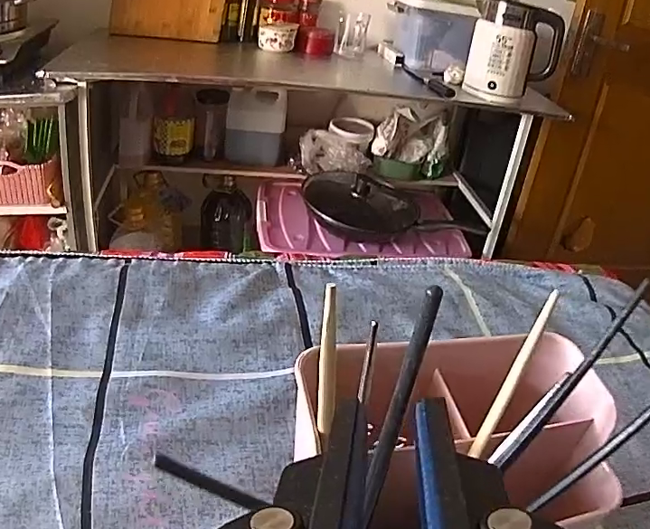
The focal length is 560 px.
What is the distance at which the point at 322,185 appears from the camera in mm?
1419

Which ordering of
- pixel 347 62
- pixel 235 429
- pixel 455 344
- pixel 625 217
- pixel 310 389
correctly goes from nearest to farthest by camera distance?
pixel 310 389, pixel 455 344, pixel 235 429, pixel 347 62, pixel 625 217

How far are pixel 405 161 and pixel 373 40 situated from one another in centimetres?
36.9

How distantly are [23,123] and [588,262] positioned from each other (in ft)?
5.484

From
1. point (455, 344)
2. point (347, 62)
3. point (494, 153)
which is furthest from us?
point (494, 153)

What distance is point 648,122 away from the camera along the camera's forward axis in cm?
138.7

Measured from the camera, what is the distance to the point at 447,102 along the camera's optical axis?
115.4cm

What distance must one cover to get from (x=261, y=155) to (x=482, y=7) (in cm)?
70.7

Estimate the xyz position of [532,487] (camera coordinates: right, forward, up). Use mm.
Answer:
(110, 269, -122)

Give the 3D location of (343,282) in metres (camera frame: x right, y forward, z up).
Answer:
(0.017, 0.541, -0.018)

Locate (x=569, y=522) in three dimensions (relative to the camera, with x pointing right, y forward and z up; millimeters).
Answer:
(107, 214, -117)

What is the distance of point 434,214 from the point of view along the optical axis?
153.5cm

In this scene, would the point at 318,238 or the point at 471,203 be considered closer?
the point at 318,238

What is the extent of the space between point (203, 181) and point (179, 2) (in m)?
0.521

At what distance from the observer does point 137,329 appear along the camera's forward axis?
0.448m

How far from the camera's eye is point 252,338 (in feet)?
1.494

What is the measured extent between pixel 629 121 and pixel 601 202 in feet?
0.882

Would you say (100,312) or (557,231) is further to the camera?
(557,231)

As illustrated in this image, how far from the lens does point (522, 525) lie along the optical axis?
7.5 cm

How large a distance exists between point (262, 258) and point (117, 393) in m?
0.218

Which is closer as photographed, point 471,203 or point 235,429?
point 235,429

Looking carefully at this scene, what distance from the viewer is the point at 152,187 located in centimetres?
152.9

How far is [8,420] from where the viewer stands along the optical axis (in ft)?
1.134
